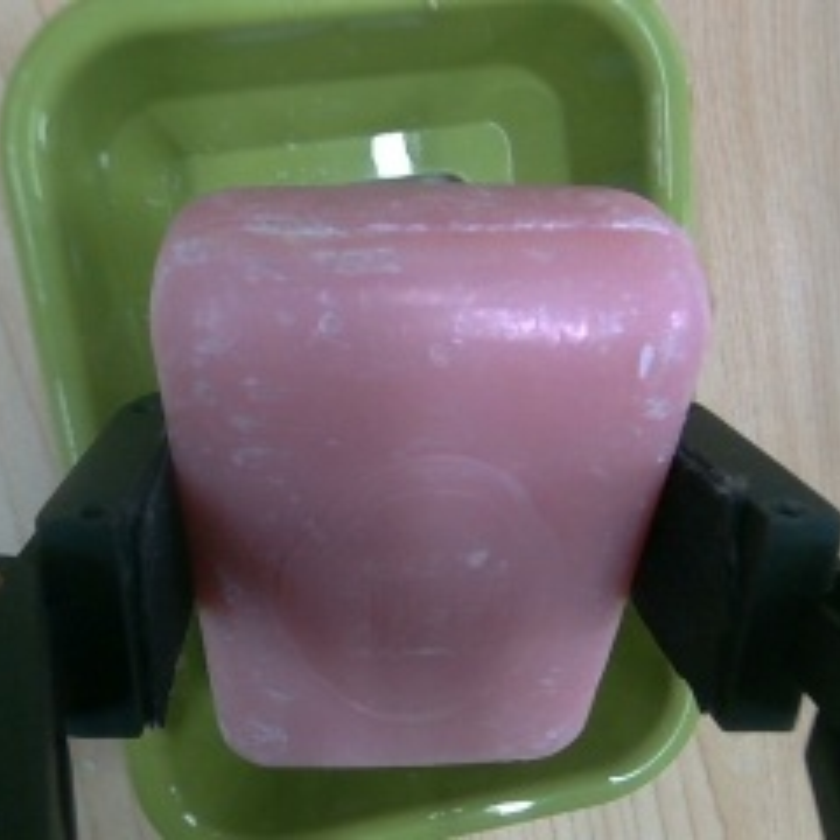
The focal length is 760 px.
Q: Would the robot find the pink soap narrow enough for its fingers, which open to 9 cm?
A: Yep.
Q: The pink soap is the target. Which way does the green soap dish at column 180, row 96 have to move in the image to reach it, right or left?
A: right
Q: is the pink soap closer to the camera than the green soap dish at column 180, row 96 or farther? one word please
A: closer
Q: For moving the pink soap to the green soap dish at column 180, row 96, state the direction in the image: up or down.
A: up
